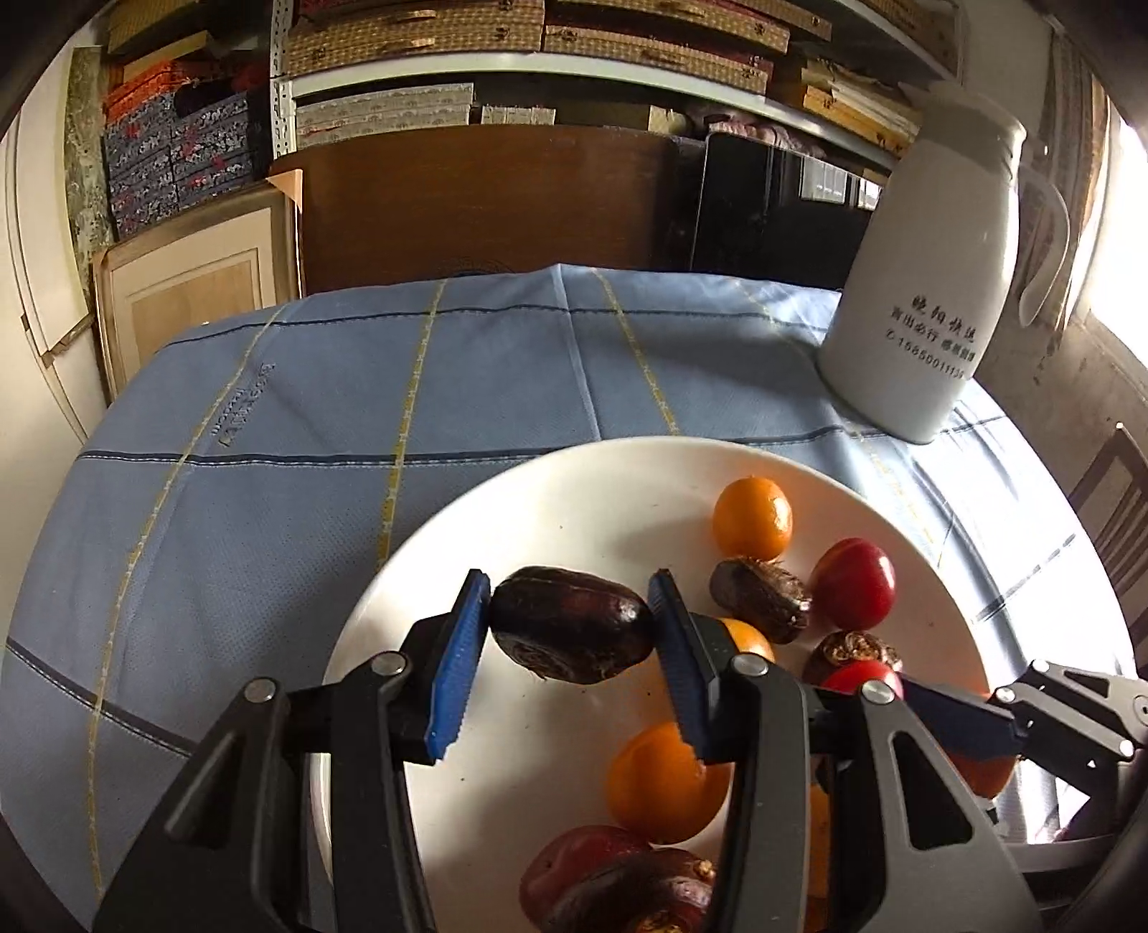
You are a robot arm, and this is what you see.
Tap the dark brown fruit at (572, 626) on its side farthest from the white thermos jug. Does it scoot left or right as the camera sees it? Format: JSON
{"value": "right"}
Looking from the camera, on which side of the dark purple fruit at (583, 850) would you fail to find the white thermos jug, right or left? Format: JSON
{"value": "left"}
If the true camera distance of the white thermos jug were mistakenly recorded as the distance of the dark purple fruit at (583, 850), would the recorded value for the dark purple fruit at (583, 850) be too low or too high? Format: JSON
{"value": "too high"}
